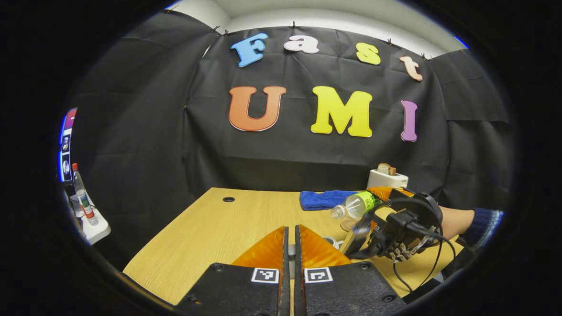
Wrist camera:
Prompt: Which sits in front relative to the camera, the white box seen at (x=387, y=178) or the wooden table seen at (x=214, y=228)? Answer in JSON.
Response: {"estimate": "wooden table"}

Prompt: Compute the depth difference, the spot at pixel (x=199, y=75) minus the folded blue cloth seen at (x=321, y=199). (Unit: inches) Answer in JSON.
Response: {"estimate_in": 5.5}

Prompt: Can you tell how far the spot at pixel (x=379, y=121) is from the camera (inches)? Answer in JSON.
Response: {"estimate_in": 28.0}

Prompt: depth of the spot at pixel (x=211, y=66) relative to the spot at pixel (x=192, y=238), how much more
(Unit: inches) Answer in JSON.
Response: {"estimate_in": 18.0}

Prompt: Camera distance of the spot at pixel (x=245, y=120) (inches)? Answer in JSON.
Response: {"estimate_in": 30.2}

